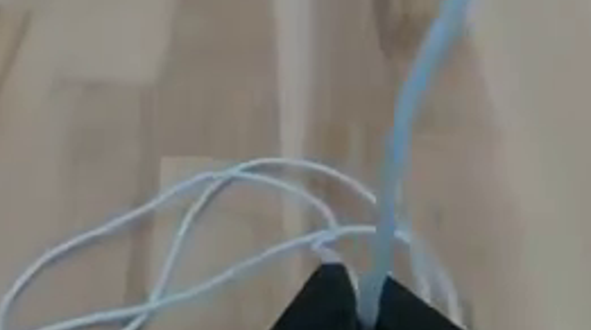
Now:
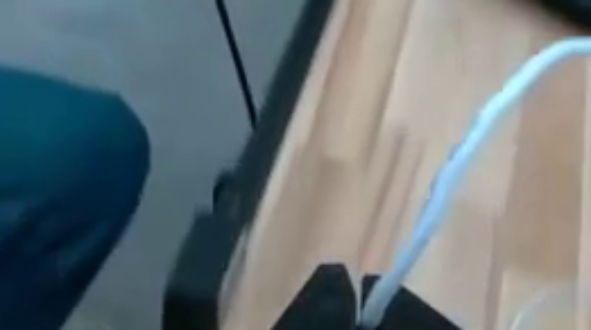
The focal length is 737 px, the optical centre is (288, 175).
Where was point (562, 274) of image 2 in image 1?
[254, 146]
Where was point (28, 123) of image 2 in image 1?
out of view
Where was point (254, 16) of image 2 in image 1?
hidden
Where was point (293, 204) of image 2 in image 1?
out of view
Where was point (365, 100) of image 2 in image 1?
out of view
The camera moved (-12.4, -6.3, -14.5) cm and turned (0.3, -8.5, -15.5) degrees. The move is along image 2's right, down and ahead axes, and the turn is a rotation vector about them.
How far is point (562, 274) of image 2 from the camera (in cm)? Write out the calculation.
Match in image 1: (254, 146)
Lens distortion: small
Corrected for the turn = (254, 146) rotated by (-0.3, 8.5, 15.5) degrees = (371, 156)
Shift in x = 371 - 562 = -191 px
Pixels from centre = 371 - 288 = 83 px
Depth = (focal length · move right - pixels from centre · move ahead) / shift = (737 · (-12.4) - 83 · (-14.5)) / (-191) = (-9138.8 - (-1203.5)) / (-191) = -7935.3 / (-191) = 41.5 cm
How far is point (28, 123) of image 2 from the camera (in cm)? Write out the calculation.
Match in image 1: out of view, so can't triangulate
Depth by eye ≈ 57.3 cm
